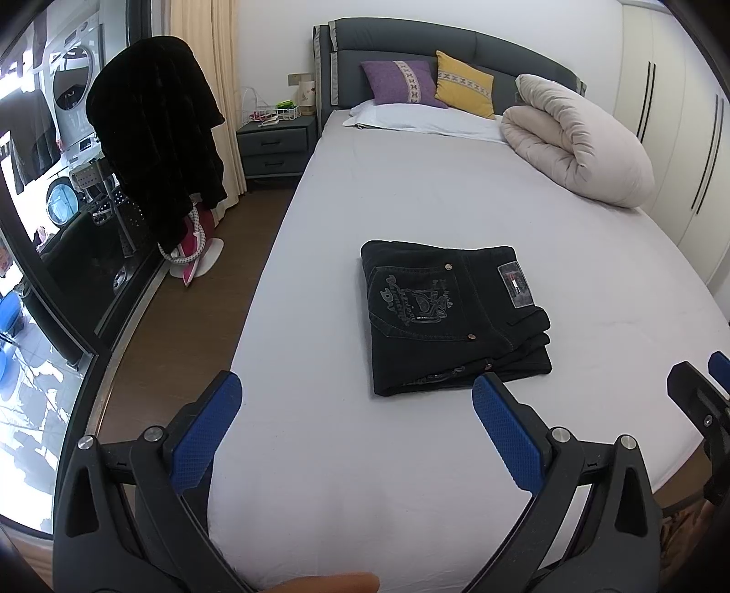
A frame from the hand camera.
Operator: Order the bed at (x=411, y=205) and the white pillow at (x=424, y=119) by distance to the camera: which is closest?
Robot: The bed.
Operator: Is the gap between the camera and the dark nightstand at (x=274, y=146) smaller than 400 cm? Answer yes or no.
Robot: Yes.
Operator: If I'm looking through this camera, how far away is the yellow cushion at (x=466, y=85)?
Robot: 119.0 cm.
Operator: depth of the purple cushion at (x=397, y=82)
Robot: 119.7 cm.
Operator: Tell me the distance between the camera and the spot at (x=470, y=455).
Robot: 26.8 cm.
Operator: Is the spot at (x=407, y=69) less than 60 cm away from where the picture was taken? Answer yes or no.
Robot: No.
